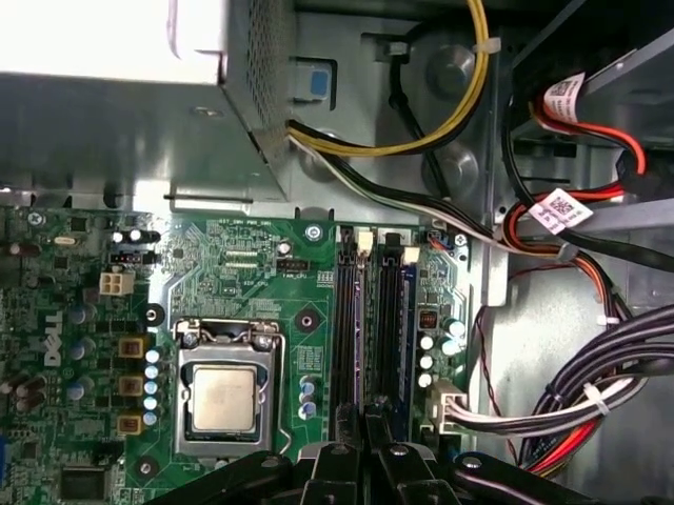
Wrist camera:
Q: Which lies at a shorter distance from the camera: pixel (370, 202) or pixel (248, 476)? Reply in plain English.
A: Pixel (248, 476), by the look of it.
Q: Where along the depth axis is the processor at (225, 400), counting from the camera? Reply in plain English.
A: Looks like 7.8 inches.
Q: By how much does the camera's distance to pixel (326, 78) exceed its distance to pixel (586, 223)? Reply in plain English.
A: Pixel (326, 78) is farther by 3.1 inches.
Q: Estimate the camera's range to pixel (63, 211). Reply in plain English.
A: About 7.8 inches.
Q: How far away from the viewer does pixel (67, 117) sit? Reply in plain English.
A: 3.2 inches, roughly.
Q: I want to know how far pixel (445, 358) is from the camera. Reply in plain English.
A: That's 7.9 inches.
